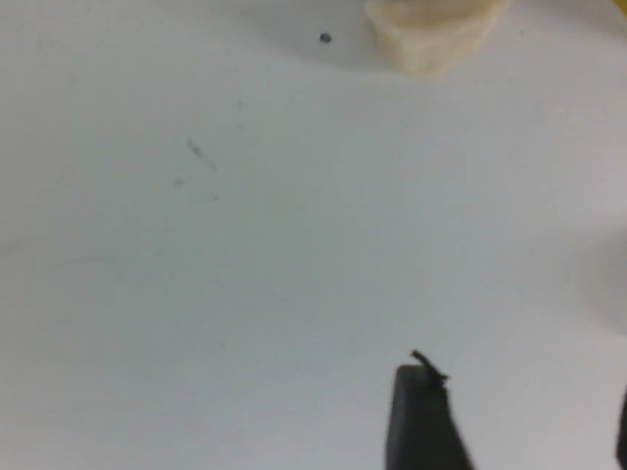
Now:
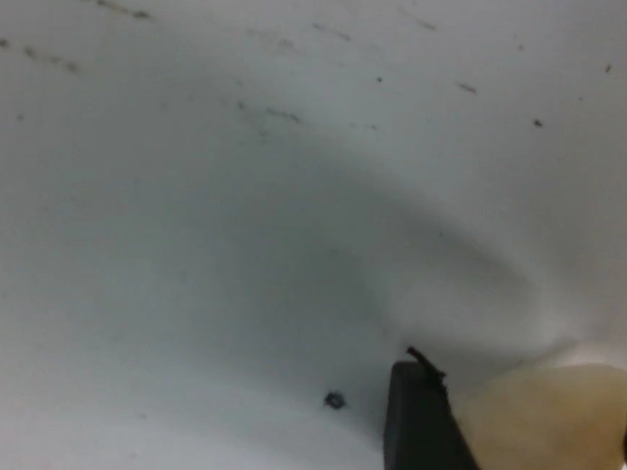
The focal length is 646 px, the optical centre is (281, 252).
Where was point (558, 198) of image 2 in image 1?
out of view
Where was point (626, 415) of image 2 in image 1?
on the gripper
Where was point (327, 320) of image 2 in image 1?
[303, 24]
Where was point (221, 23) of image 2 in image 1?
out of view
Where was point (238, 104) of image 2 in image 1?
out of view
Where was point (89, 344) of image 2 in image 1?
[197, 68]
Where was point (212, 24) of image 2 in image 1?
out of view
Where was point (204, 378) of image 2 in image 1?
[255, 71]
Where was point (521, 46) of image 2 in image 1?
out of view
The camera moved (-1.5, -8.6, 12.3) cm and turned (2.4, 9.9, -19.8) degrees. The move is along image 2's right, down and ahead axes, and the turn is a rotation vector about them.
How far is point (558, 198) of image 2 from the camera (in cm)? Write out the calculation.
In image 1: out of view, so can't triangulate
Estimated depth: about 12.7 cm
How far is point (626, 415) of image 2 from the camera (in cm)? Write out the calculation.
In image 1: it moves with the camera, so can't triangulate
Estimated depth: about 11.6 cm
